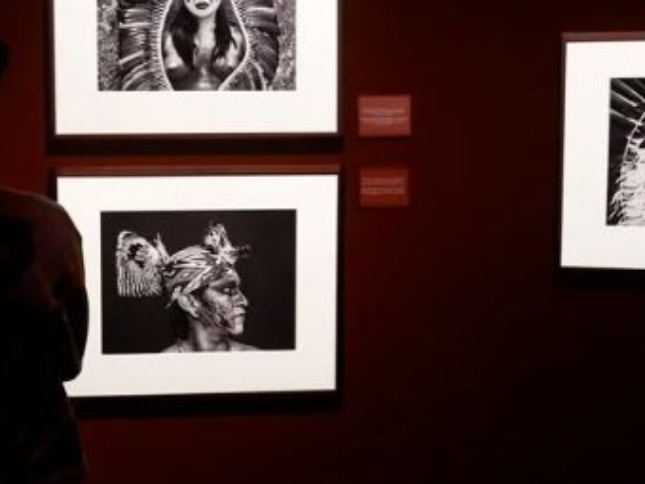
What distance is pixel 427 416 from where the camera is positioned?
2917mm

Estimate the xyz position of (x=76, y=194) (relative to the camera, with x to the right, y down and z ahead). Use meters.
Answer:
(-0.79, -0.15, 2.50)

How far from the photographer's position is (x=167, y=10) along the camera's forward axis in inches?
97.9

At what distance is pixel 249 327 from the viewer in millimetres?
2738

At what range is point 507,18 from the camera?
2756 mm

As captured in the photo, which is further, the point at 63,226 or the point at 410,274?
the point at 410,274

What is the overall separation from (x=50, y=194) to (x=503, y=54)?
61.6 inches

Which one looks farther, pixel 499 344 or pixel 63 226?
pixel 499 344

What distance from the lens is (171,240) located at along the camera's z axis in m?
2.62

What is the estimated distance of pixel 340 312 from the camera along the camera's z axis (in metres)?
2.78

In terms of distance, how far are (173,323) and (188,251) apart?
251mm

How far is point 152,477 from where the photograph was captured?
276 centimetres

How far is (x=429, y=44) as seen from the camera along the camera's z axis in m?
2.73

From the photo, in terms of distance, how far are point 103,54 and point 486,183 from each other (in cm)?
134

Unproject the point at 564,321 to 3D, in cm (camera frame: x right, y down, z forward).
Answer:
(79, 26, 293)

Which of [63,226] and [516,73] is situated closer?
[63,226]

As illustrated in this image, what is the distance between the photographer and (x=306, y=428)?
2.84m

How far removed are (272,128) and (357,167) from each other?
1.06 feet

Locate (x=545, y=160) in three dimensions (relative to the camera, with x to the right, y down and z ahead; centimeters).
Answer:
(72, -28, 284)

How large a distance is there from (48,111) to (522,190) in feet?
5.23

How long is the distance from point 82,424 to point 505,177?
1.64 meters
